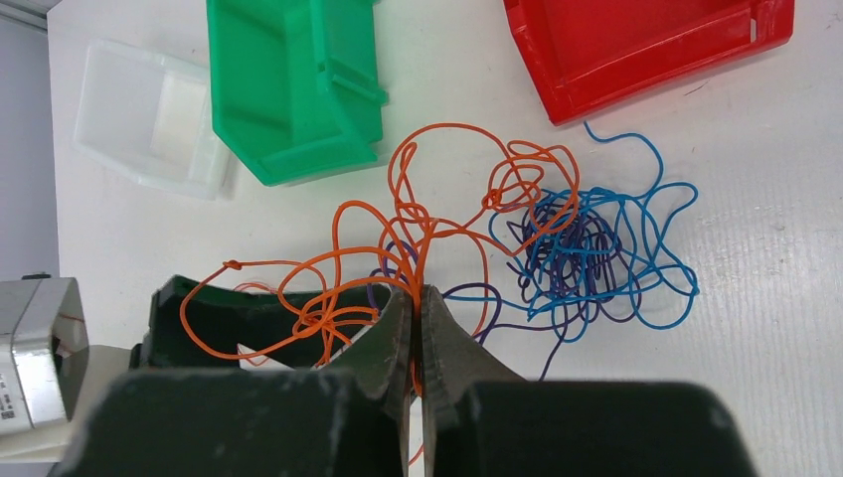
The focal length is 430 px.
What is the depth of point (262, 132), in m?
0.379
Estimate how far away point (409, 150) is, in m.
0.349
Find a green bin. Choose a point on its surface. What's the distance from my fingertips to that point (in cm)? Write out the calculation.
Where the fingertips would meet: at (413, 290), depth ≈ 14.9 cm
Green bin: at (296, 93), depth ≈ 40.9 cm
Forward = object depth − fingertip depth = 40.9 − 14.9 = 26.0 cm
Right of the fingertips ≈ -11.4 cm
Down from the fingertips ≈ -15.7 cm
Total distance = √(forward² + right² + down²) = √(26.0² + (-11.4)² + (-15.7)²) = 32.4 cm
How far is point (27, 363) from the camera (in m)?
0.154
